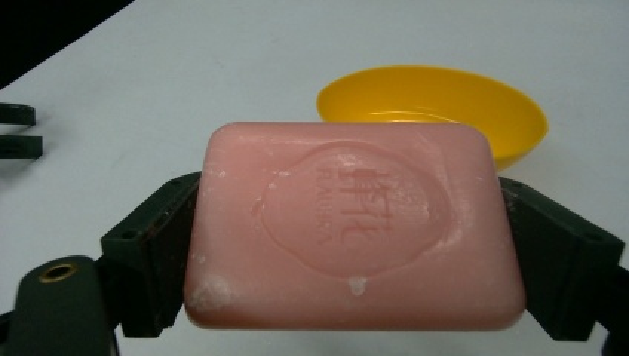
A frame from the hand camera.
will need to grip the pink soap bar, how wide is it about 2.0 inches
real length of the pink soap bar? about 3.0 inches
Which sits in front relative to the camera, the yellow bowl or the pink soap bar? the pink soap bar
